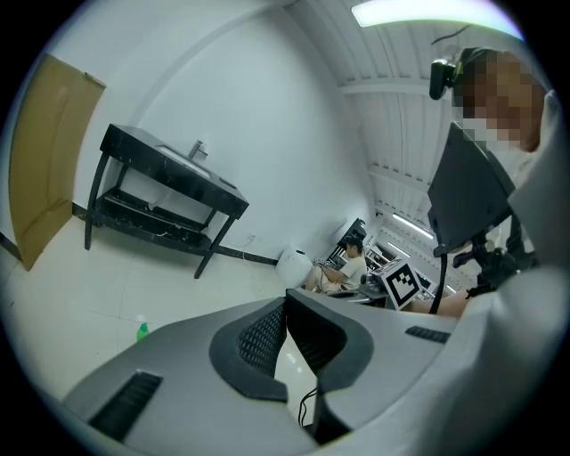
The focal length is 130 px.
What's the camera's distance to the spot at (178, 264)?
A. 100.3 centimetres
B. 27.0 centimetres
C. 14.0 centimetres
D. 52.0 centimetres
A
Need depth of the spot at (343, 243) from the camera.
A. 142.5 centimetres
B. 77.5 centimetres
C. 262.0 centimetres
C
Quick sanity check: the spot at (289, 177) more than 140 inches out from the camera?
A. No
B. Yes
A
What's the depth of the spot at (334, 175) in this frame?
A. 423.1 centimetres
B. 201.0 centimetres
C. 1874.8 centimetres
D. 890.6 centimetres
B
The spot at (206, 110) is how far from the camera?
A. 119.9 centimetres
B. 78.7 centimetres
B
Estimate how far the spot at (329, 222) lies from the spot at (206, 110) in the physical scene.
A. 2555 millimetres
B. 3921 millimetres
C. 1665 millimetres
A
